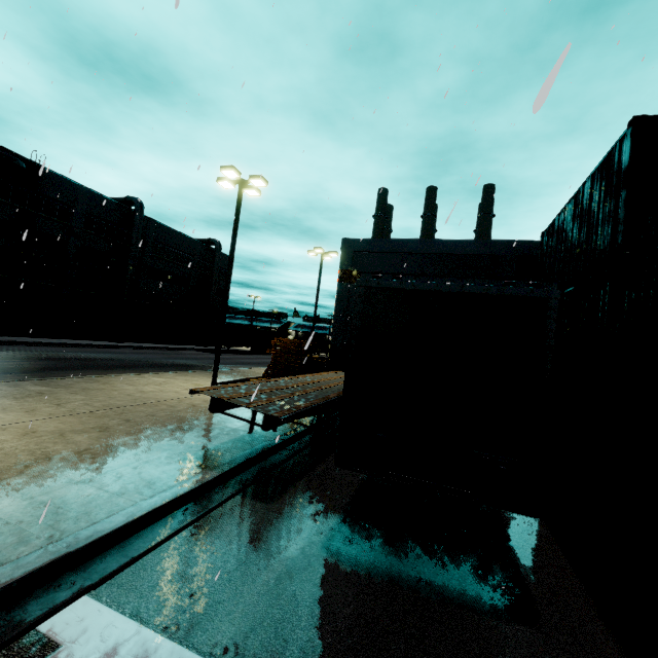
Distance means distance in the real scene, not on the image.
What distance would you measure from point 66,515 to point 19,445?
3227 mm

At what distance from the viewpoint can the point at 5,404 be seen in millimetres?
8836

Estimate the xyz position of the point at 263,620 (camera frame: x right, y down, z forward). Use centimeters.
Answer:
(-69, 307, 346)

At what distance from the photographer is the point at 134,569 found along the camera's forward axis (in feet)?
13.0

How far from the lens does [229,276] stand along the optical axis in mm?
15328

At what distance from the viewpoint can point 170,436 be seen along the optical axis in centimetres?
800

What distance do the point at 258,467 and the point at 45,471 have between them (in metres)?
3.71

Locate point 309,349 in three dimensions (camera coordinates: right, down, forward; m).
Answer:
(-1.01, 1.07, 17.50)

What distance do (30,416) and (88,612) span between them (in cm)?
693

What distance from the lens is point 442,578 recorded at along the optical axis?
14.7ft

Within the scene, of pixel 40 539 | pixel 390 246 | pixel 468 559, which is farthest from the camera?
pixel 390 246

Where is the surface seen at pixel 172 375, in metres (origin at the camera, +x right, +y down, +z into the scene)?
(-8.27, 2.47, 17.36)

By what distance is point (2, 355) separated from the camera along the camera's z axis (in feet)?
61.9

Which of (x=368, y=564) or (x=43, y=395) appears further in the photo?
(x=43, y=395)

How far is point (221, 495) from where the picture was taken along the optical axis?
5.85m

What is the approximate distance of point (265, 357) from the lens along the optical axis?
46.2 metres

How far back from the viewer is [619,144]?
701 centimetres

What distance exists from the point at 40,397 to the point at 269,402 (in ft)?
26.6

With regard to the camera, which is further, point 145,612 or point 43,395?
point 43,395

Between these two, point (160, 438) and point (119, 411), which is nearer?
point (160, 438)

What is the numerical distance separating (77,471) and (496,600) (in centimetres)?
669

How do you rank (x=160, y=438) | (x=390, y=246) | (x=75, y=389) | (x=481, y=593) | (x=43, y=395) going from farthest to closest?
(x=390, y=246), (x=75, y=389), (x=43, y=395), (x=160, y=438), (x=481, y=593)

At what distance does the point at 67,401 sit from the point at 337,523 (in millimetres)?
9201
